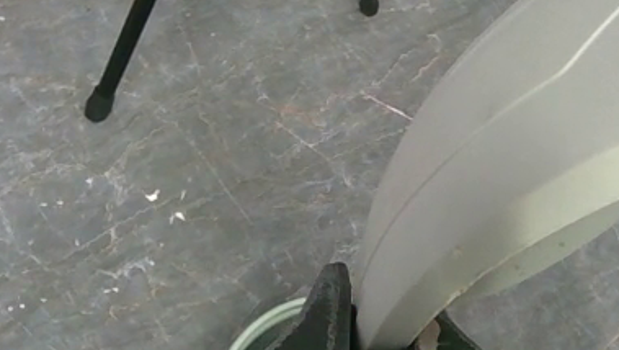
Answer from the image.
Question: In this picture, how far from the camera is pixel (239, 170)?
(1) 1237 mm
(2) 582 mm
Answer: 2

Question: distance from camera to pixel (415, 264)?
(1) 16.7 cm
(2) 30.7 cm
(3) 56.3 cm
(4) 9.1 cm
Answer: 4

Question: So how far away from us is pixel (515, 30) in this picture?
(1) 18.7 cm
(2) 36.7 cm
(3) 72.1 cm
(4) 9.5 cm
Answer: 4

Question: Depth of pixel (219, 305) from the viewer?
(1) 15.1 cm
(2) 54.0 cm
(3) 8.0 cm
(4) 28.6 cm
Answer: 2

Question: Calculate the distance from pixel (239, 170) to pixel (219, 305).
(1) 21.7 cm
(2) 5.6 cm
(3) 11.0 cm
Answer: 3

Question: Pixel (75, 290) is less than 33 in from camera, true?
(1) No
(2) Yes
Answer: 2

